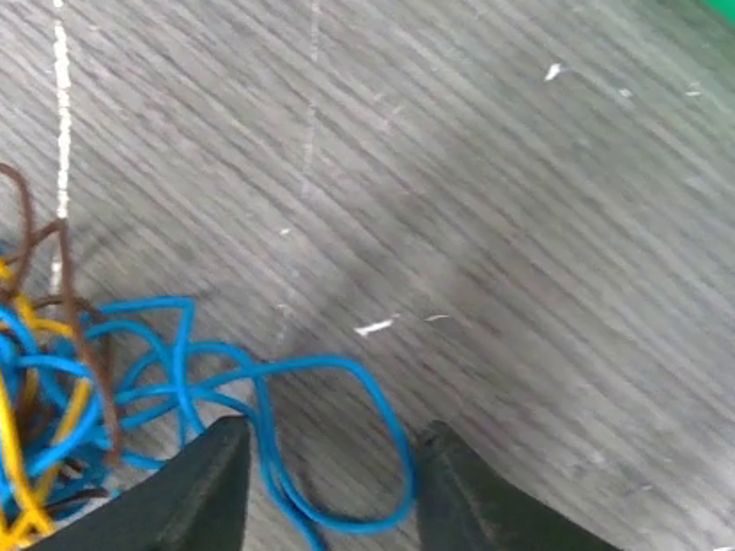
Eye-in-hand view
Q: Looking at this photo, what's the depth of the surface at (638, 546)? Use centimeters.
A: Estimated at 14.4 centimeters.
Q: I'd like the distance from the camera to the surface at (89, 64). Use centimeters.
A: 15.9 centimeters, roughly.
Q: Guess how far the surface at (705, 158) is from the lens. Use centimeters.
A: Depth: 14.1 centimeters.
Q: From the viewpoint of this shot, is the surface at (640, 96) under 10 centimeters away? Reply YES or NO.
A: NO
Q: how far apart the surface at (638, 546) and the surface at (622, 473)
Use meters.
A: The distance is about 0.015 meters.
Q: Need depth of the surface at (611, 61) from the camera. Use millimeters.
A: Depth: 144 millimeters.
